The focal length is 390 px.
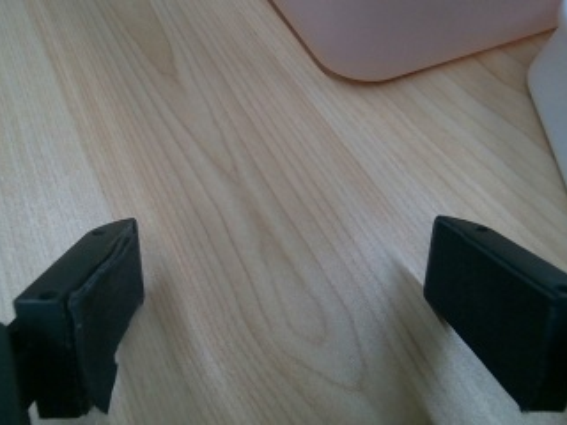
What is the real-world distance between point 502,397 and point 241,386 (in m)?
0.061

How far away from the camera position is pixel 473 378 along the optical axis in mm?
96

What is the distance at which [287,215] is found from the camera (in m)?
0.114

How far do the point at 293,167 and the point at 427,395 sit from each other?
7.2 centimetres

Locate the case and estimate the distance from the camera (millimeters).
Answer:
(417, 36), 131 millimeters

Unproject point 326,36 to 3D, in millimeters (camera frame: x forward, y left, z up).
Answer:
(133, -15, 60)

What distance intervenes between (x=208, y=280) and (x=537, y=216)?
98mm

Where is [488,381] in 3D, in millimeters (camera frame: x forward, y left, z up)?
(96, -49, -40)

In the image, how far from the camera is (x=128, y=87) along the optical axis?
0.443 feet

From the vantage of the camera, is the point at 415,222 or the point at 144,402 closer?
the point at 144,402

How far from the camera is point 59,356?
0.055 metres

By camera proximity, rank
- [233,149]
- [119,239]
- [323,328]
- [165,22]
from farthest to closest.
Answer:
[165,22], [233,149], [323,328], [119,239]

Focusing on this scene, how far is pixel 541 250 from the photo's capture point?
0.114 meters

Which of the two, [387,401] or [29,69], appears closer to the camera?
[387,401]

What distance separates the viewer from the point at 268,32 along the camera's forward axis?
0.154 meters

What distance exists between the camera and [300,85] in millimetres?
141

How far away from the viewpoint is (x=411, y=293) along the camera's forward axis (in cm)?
10.5

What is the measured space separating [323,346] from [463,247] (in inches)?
1.62
